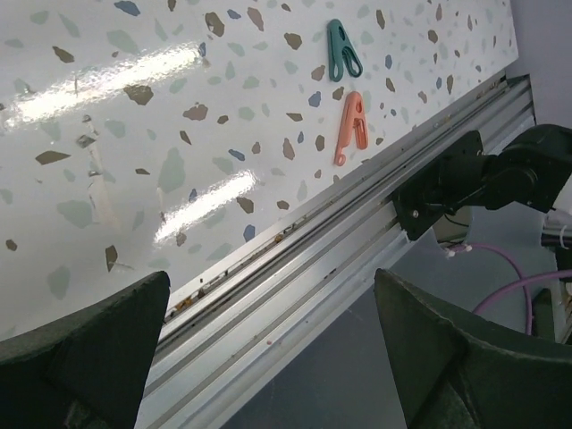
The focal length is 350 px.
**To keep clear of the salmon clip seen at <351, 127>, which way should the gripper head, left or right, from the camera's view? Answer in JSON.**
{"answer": "left"}

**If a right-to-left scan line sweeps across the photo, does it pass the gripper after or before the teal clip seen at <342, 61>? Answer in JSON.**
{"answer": "after"}

